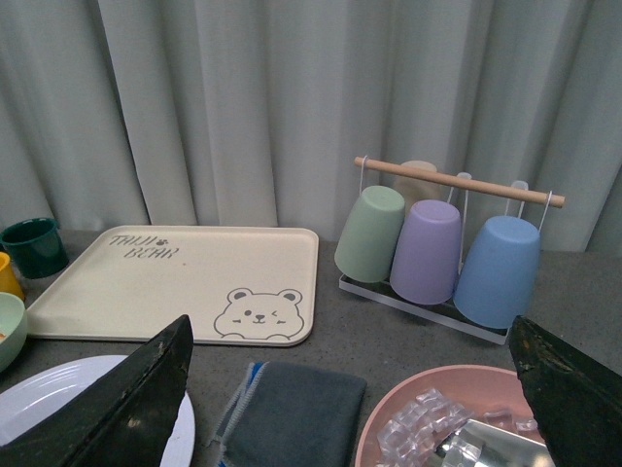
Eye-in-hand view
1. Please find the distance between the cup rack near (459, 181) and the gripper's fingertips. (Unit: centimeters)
43.5 cm.
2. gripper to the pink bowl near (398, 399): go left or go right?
Right.
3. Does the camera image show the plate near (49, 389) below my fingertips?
Yes.
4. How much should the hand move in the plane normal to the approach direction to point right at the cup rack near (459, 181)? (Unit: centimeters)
Right 17.7 cm, down 11.2 cm.
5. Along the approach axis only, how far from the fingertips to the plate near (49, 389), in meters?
0.194 m.
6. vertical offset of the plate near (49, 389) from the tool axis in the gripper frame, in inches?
Down 10.7 in.
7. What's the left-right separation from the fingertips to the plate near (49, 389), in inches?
Left 11.3 in.
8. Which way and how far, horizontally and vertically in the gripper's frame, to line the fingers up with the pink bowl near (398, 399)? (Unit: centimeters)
Right 6.0 cm, down 19.2 cm.
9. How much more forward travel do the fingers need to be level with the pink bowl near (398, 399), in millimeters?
123 mm.
